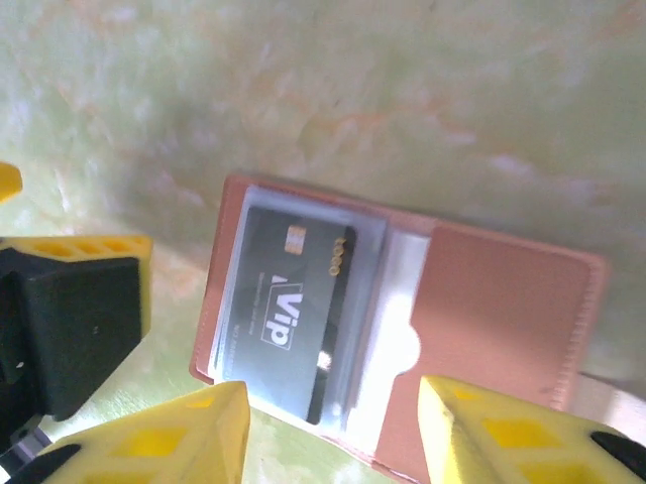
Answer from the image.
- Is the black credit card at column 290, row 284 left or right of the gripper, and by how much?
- left: 1.8cm
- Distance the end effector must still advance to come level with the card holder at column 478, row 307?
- about 5.5cm
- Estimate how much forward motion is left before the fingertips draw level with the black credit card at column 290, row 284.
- about 8.3cm
